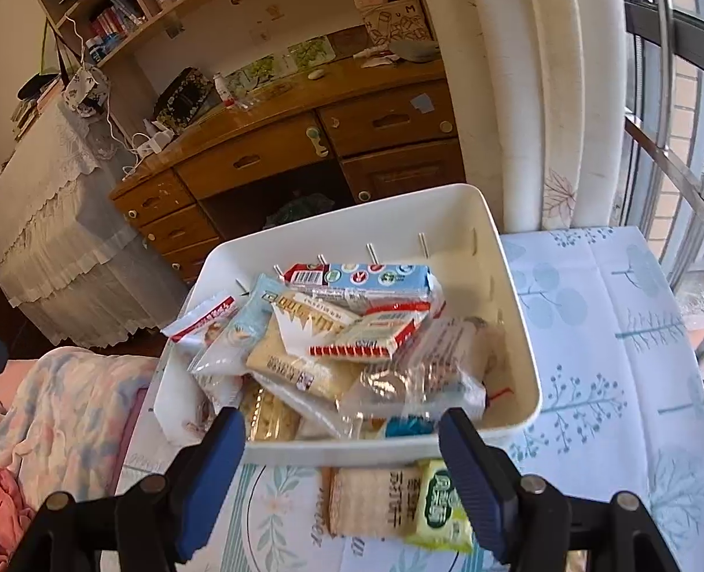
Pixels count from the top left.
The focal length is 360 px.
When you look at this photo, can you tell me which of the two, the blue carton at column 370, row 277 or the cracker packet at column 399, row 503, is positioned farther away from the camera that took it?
The blue carton is the more distant one.
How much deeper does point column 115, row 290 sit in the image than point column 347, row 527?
Around 106.5 cm, I think.
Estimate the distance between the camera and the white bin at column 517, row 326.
That's 22.8 cm.
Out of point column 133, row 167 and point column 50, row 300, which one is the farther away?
Point column 50, row 300.
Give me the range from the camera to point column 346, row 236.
It's roughly 38.7 cm from the lens.
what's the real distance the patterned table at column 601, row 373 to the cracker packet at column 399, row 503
Best guess: 20.7 cm.
